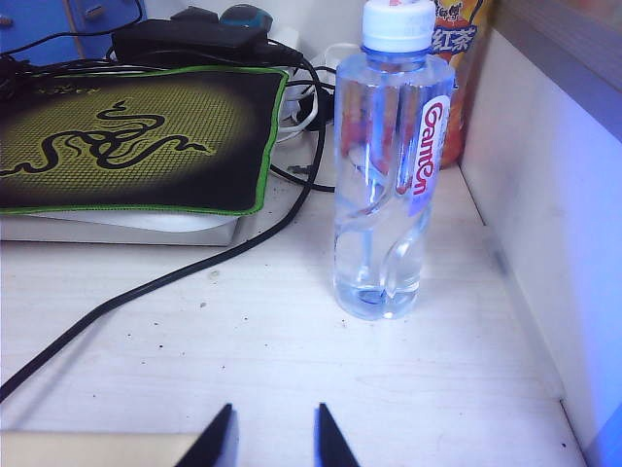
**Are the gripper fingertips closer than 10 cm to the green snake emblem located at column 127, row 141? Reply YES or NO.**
NO

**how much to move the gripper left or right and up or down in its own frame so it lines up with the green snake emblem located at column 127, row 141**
left: 14.3 cm, then down: 3.8 cm

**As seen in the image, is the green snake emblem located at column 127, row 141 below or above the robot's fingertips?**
above

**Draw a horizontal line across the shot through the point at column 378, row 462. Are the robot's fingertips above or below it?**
above

